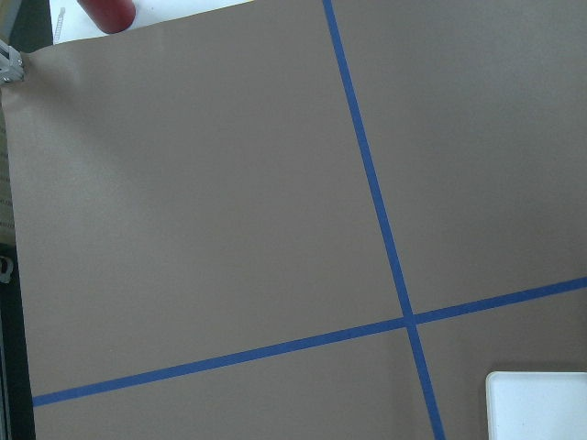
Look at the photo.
Question: At what distance from the camera does the spot at (346, 80) appear? Answer in m.
Answer: It's roughly 0.492m from the lens.

Question: Quick one: depth of the spot at (382, 262)? Answer in m.
Answer: Roughly 0.448m.

Question: What's the length of the vector from the spot at (382, 262) to the spot at (160, 319)? Answer in m.
Answer: Straight line: 0.242m.

Question: What distance separates the spot at (160, 319) from the camera? Answer in m.
Answer: 0.452m or so.

Question: Kindly provide the distance between the spot at (188, 124) and the spot at (294, 67). Answer in m.
Answer: 0.141m

Question: What is the distance between the spot at (346, 80) and the spot at (210, 314), measured point to point? Answer in m.
Answer: That's roughly 0.304m.

Question: The spot at (294, 67) closer than 0.9m to the lens? True or false?
Answer: True.

